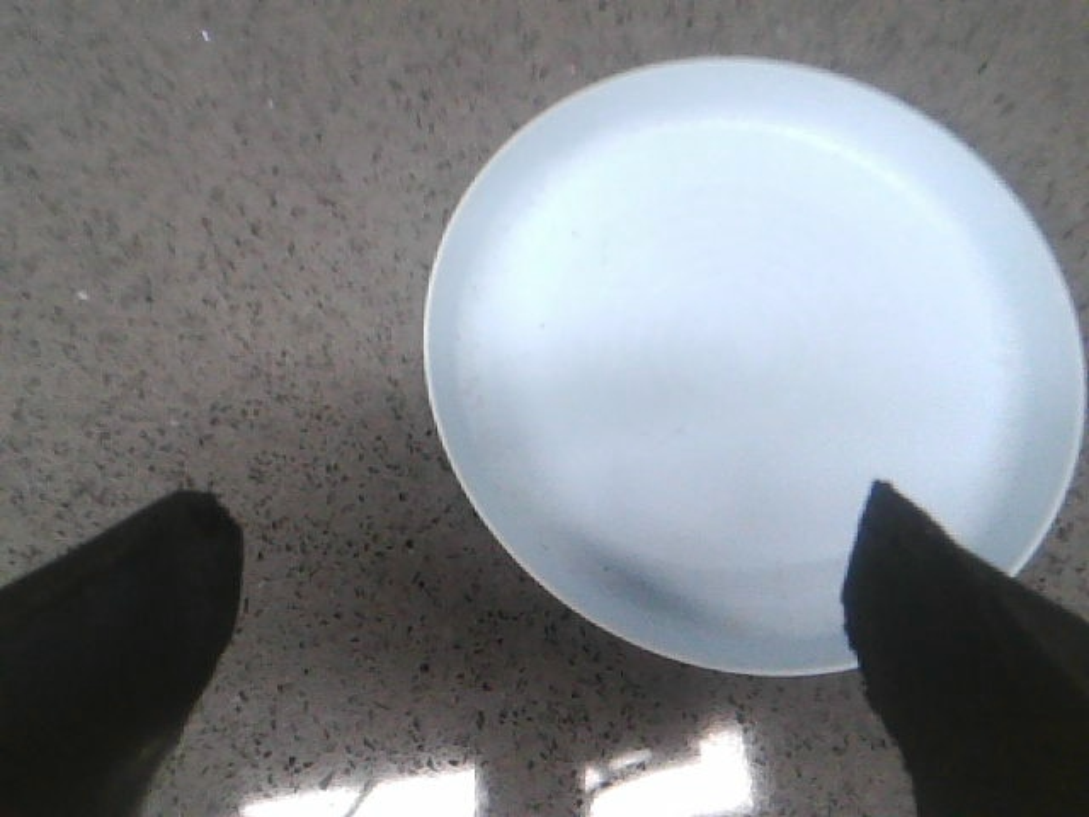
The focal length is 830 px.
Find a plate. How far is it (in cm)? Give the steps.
Position in the image: (735, 293)
Edges: (481, 515), (1018, 202)
Apparent span = √((1018 - 481)² + (515 - 202)²) = 622 px
Physical span ≈ 18.6 cm
Depth = focal length · physical span / apparent span = 830 · 18.6 / 622 = 24.8 cm
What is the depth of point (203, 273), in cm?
25.9
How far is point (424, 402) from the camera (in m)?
0.25
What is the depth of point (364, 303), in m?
0.26
